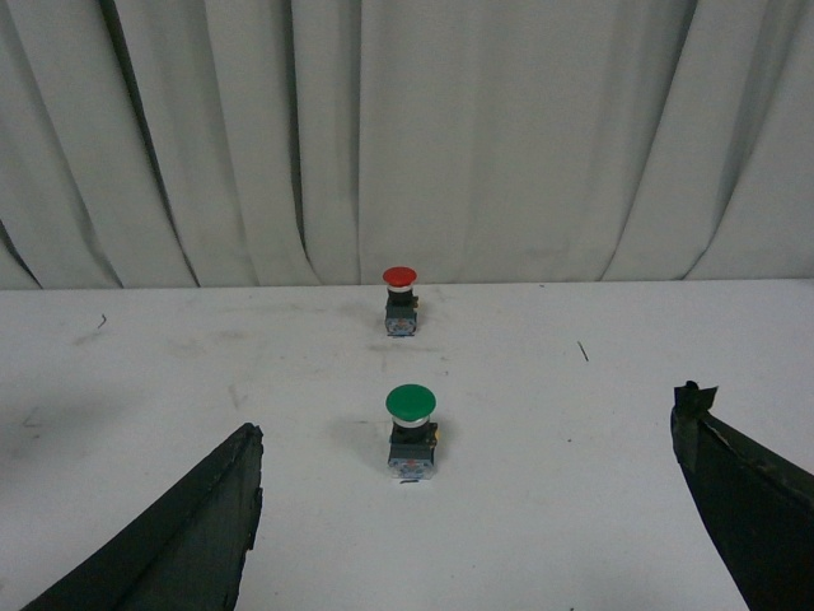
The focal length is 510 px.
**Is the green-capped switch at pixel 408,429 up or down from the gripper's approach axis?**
down

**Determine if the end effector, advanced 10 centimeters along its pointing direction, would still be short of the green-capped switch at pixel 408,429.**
yep

